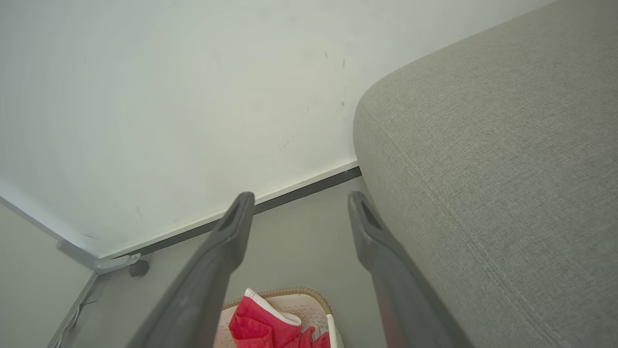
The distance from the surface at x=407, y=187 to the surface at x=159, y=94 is sixty-one centimetres.
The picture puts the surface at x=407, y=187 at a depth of twenty-eight centimetres.
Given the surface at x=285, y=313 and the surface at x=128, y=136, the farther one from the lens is the surface at x=128, y=136.
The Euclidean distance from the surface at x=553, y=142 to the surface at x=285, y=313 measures forty-four centimetres.
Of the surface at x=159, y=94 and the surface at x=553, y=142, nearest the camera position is the surface at x=553, y=142.
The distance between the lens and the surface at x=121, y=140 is sixty-three centimetres.
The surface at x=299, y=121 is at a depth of sixty-four centimetres.
